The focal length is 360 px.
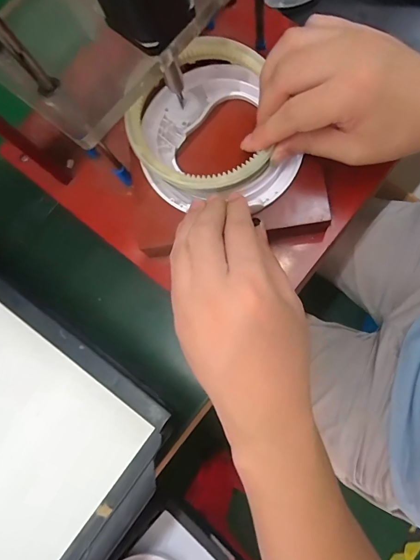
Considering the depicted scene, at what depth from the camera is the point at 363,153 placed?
0.25m

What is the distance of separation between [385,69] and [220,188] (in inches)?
5.33

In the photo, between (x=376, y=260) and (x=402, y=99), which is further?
(x=376, y=260)

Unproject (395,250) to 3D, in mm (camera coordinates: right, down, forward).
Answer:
(278, -44, 505)

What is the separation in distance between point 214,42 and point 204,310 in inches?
8.65

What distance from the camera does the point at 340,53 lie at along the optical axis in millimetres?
221

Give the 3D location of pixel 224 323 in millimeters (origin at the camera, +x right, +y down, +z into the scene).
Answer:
(10, 25, 212)

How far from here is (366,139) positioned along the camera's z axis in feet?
0.79

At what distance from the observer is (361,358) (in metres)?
0.52

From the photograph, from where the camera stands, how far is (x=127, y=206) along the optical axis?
33.1 centimetres

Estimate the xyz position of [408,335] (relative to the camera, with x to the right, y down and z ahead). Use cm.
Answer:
(26.7, 7.4, 44.8)

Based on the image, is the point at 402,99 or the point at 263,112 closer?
the point at 402,99

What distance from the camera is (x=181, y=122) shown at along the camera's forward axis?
0.31 meters

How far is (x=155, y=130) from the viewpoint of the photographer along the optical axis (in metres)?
0.32

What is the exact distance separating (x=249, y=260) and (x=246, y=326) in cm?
4.0

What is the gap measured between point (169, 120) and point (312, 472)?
0.29 metres

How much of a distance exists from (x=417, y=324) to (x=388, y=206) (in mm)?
191

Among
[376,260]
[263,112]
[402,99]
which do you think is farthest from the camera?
[376,260]

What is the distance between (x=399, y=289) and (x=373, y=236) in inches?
3.54

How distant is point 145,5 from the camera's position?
19.8 centimetres

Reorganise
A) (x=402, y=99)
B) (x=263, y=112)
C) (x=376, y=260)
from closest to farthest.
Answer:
(x=402, y=99) → (x=263, y=112) → (x=376, y=260)

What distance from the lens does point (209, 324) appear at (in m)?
0.22
